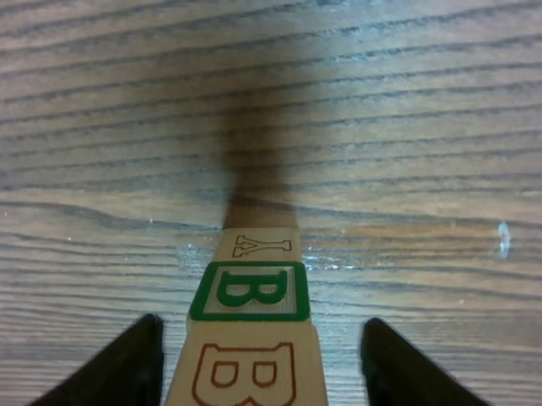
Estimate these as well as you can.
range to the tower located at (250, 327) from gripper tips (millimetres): 17
